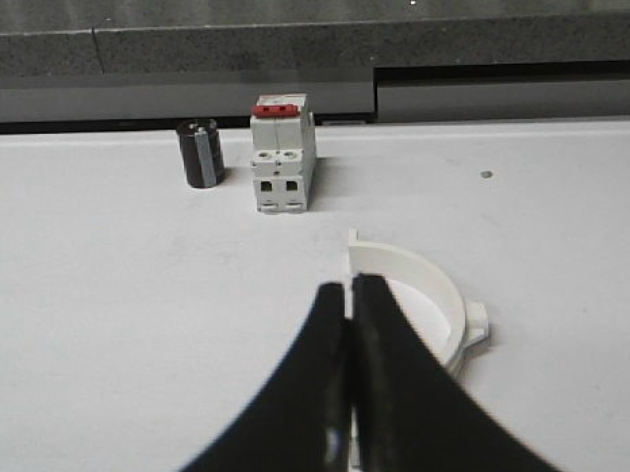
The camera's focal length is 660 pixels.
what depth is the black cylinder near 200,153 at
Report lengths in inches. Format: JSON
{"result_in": 19.4}

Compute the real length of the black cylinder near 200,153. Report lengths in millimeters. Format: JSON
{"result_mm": 53}

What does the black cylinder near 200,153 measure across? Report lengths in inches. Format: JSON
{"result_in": 1.2}

